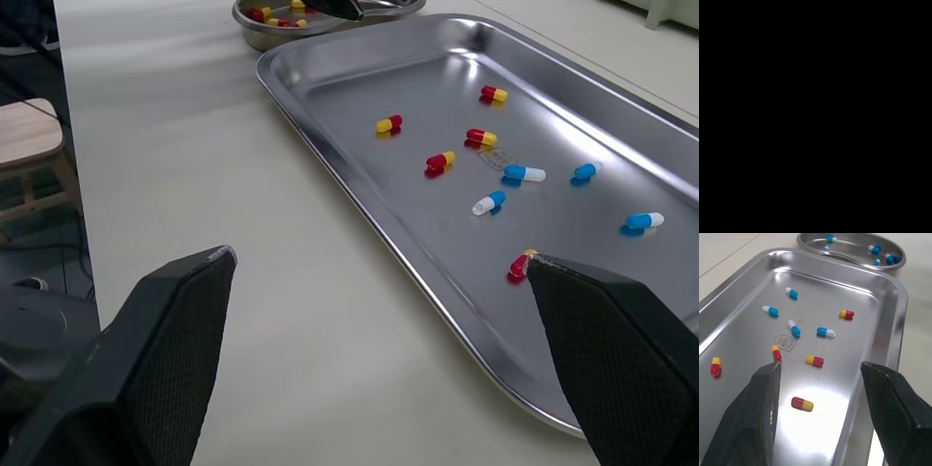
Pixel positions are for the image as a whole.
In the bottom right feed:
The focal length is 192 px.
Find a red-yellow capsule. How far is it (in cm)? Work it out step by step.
Location: (802, 404)
Opposite edges: (791, 401), (812, 408)
Size in pixels = √((812 - 791)² + (408 - 401)²) = 22 px
Real size ≈ 1.9 cm
Distance from the camera = focal length · real size / size in pixels = 192 · 1.9 / 22 = 16.6 cm
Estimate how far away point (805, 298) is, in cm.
25.6
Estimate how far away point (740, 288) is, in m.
0.234
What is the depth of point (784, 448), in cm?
14.4
